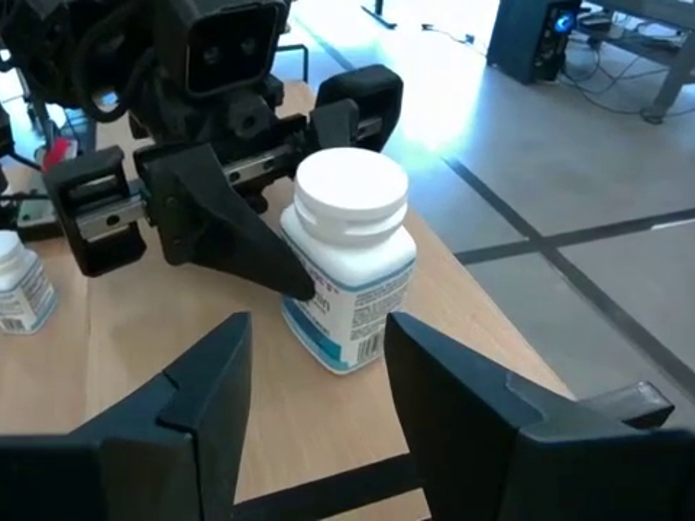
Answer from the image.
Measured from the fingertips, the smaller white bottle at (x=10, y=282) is 35.4 cm away.
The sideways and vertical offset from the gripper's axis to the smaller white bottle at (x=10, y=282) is 23.1 cm to the left and 9.5 cm down.
